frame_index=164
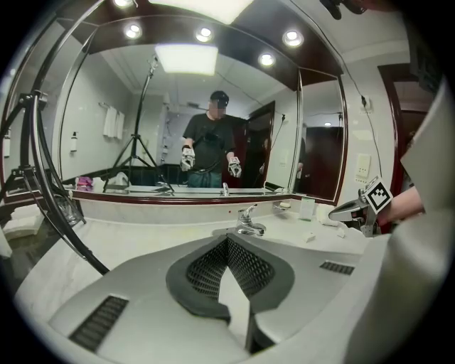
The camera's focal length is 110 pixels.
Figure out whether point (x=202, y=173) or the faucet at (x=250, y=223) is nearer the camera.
In the depth comparison of the faucet at (x=250, y=223) and point (x=202, y=173), the closer one is the faucet at (x=250, y=223).

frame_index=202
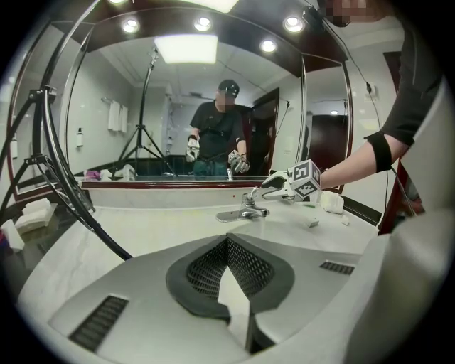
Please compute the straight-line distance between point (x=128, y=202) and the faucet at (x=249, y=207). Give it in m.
The Euclidean distance from point (x=128, y=202) to the faucet at (x=249, y=207) measures 0.536 m.

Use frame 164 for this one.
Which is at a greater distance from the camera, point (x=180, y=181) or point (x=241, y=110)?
Between point (x=180, y=181) and point (x=241, y=110), the object deeper in the scene is point (x=180, y=181).

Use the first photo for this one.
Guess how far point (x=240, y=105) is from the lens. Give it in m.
The range from the camera to point (x=240, y=105) is 1.674 m.

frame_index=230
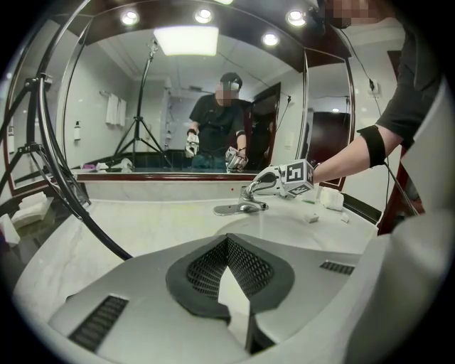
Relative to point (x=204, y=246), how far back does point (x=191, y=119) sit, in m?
The additional distance from the camera to point (x=191, y=119), beyond point (x=204, y=246), is 0.862 m.

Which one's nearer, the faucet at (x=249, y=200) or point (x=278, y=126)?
In this photo, of the faucet at (x=249, y=200) and point (x=278, y=126), the one closer to the camera is the faucet at (x=249, y=200).

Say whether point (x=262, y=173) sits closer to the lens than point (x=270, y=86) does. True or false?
True.

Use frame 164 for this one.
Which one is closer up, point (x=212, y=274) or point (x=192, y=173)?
Checking point (x=212, y=274) against point (x=192, y=173), the one with less depth is point (x=212, y=274).

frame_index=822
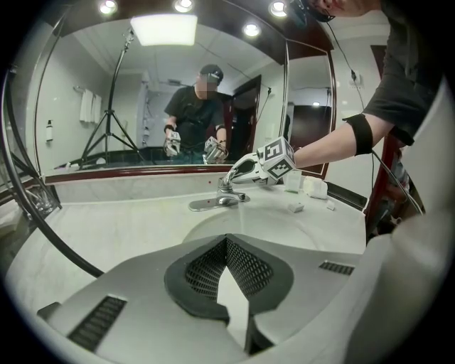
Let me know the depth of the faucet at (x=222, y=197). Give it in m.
In camera coordinates, the faucet at (x=222, y=197) has a depth of 0.391 m.

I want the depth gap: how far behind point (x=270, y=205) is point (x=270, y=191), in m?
Point (x=270, y=191) is more remote from the camera than point (x=270, y=205) by 0.149 m.

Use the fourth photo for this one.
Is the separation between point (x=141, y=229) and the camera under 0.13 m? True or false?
False.

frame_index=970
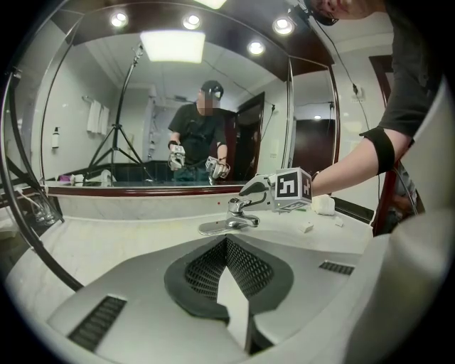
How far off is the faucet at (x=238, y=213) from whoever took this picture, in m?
The faucet at (x=238, y=213) has a depth from the camera of 0.372 m.

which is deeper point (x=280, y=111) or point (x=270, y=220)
Of point (x=280, y=111) and point (x=270, y=220), the one with the larger depth is point (x=280, y=111).

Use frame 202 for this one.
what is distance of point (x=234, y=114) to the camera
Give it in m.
Looking through the camera, point (x=234, y=114) is about 1.031 m away.

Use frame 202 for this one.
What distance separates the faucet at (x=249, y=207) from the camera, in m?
Along the camera's viewing axis, the faucet at (x=249, y=207) is 0.427 m out.

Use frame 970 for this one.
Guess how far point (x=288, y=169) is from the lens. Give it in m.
From the lens, point (x=288, y=169) is about 0.214 m away.

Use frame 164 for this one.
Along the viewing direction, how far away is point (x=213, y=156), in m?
The camera's distance to point (x=213, y=156) comes out to 1.105 m.

